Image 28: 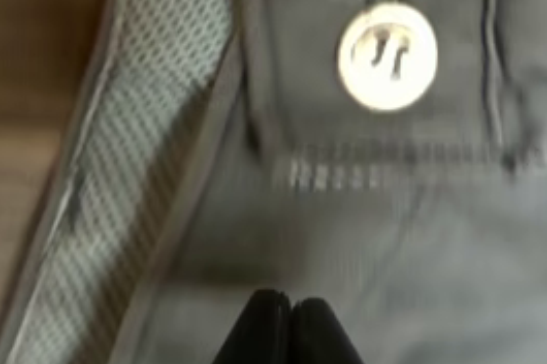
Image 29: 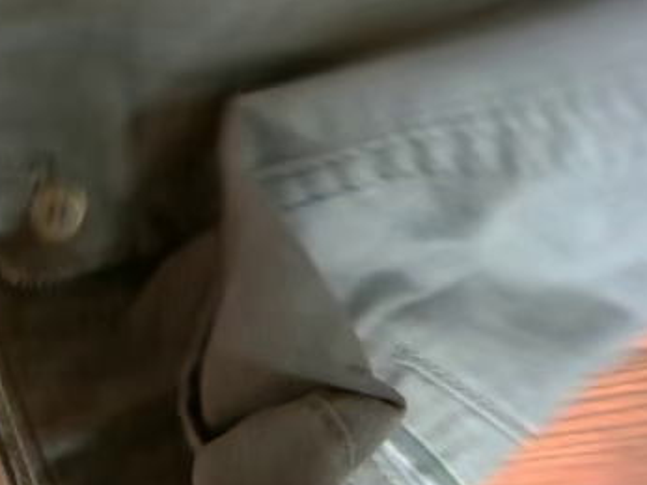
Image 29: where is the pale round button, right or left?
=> left
